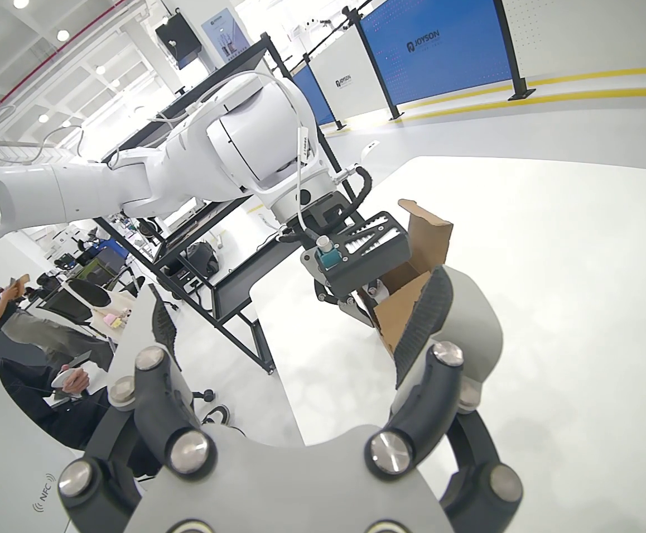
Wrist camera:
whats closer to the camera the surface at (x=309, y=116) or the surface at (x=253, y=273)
The surface at (x=309, y=116).
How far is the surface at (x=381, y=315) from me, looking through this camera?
30.3 cm.
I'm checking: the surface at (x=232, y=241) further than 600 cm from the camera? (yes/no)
No.
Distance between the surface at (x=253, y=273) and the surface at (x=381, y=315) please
102.8 cm.
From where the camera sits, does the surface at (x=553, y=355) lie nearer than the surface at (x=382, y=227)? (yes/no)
No.
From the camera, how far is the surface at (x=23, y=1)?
246.3 cm.
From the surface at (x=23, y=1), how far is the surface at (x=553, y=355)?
555.5 cm.
